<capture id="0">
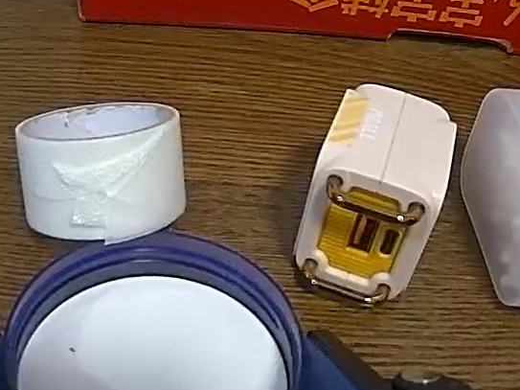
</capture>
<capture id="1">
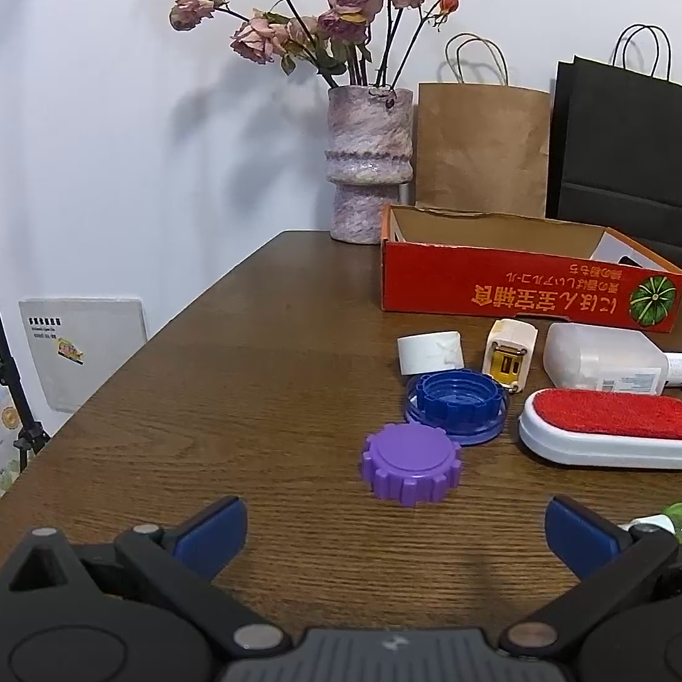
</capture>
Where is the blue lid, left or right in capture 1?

right

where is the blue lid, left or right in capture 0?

left

